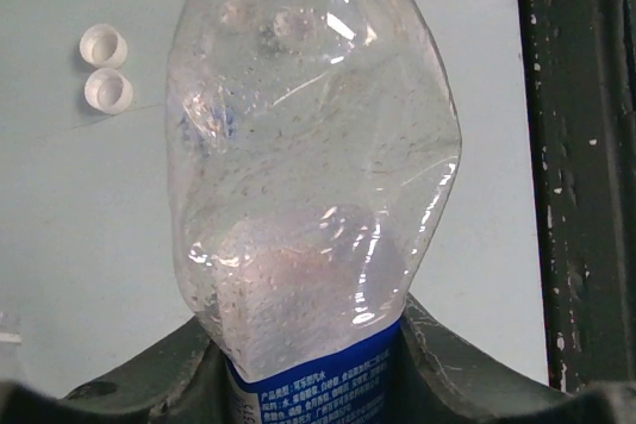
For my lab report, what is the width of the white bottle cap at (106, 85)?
about 1.4 inches
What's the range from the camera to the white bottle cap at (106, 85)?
about 14.8 inches
